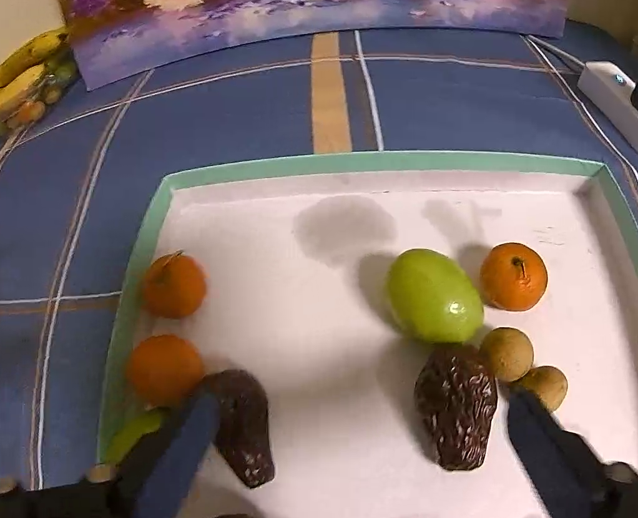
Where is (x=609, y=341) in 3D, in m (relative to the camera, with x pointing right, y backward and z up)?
(0.161, -0.165, -0.043)

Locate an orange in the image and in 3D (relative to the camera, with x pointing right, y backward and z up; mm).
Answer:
(513, 275), at (92, -165, -7)

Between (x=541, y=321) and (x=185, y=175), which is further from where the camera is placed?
(x=185, y=175)

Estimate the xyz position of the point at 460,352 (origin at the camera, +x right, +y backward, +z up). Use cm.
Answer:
(5.9, -14.9, -3.9)

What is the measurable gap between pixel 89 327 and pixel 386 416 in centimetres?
19.0

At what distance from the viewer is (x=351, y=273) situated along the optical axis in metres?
0.208

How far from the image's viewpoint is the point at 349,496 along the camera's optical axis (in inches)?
5.84

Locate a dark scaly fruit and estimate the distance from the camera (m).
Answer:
(456, 407), 0.138 m

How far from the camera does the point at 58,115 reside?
0.376 metres

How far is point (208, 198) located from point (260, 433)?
154 mm

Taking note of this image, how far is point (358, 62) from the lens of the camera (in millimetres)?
316

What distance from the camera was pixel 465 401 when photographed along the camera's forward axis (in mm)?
137

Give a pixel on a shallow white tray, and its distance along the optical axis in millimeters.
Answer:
(377, 163), 221 millimeters

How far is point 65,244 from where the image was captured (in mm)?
255

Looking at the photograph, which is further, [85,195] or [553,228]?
[85,195]

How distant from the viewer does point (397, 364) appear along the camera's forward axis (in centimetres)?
17.8

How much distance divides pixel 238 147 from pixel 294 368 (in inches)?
6.65

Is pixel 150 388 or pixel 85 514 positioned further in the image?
pixel 150 388

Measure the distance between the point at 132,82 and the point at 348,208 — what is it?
327 millimetres

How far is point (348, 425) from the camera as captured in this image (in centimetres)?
16.6
